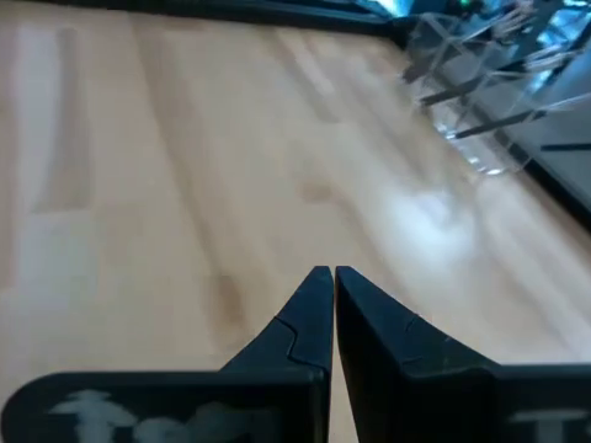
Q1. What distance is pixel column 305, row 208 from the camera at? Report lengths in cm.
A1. The depth is 29.3 centimetres.

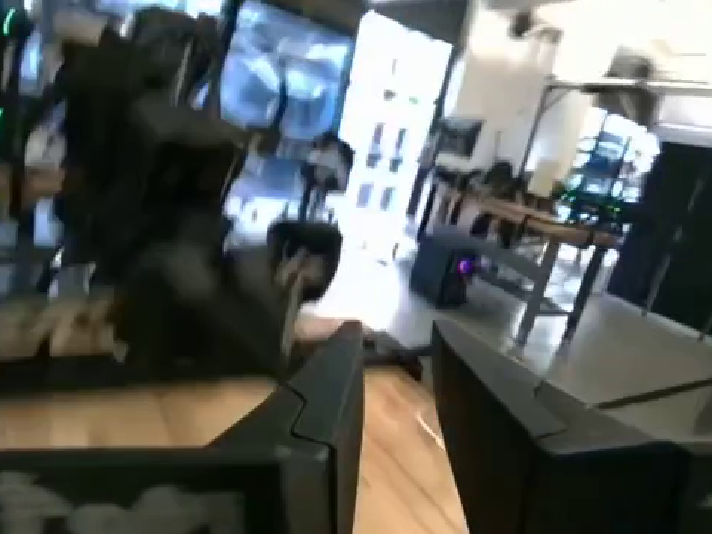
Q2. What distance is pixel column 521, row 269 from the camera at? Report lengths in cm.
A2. The depth is 328.4 centimetres.

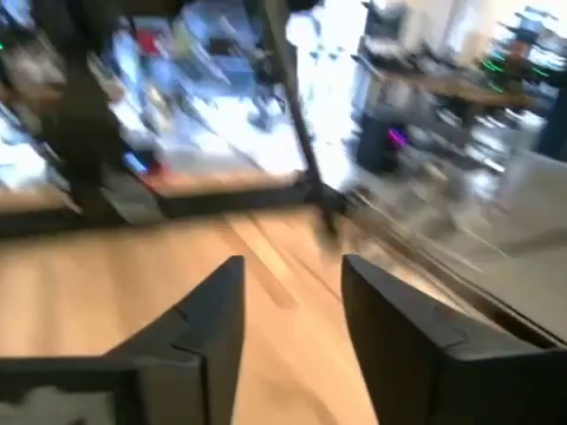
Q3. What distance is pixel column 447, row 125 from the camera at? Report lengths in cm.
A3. The depth is 316.4 centimetres.

